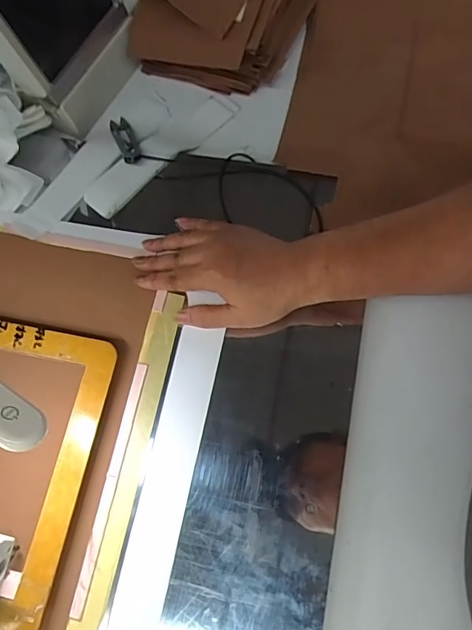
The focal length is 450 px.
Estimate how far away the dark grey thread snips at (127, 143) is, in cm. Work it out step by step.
Endpoints: (112, 120), (134, 164)
Physical size ~ 5.3 cm
Size in pixels = sqrt((134 - 112)**2 + (164 - 120)**2) = 49 px
Distance = focal length * physical size / size in pixels = 450 * 5.3 / 49 = 48.7 cm
